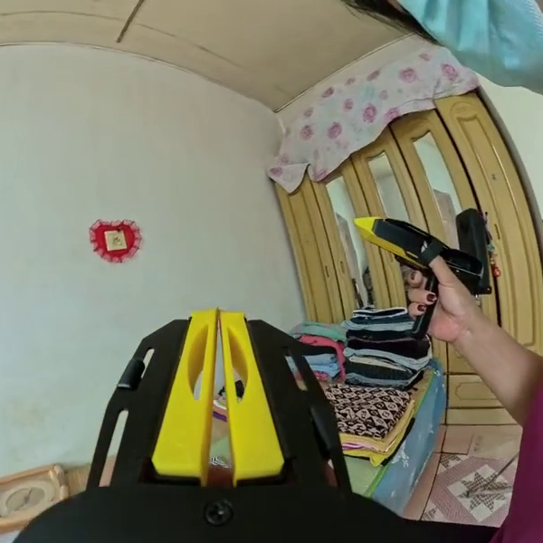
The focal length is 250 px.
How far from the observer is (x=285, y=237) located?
273.2cm

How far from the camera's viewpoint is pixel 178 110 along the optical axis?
81.61 inches

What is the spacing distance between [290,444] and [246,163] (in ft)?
9.054

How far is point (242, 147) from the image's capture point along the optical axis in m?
2.563

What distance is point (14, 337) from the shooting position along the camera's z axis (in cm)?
85.7

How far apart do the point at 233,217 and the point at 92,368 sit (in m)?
1.642

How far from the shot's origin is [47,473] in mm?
677

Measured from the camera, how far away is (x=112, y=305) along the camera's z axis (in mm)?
1332

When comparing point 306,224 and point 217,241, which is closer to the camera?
point 217,241

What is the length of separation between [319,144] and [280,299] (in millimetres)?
1516

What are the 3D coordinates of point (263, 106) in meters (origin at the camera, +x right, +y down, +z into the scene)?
(-0.007, -2.190, 3.064)

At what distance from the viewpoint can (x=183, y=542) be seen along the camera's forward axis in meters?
0.029

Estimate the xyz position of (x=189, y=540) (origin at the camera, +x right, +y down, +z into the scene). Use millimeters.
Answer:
(-14, 54, 30)

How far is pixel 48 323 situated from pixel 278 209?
2.342 metres

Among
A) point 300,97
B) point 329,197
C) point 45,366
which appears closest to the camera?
point 45,366

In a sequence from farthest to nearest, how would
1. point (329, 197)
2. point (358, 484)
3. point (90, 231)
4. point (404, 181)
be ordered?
point (329, 197) > point (404, 181) > point (90, 231) > point (358, 484)

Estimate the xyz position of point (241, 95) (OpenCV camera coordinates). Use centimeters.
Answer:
(-26.4, -219.1, 279.0)

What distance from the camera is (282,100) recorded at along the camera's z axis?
2.975 meters

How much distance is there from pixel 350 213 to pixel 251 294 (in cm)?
115.5

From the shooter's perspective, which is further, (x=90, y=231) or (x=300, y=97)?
(x=300, y=97)

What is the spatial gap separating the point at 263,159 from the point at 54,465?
3.239 metres

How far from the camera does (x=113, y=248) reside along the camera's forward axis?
1.421 meters
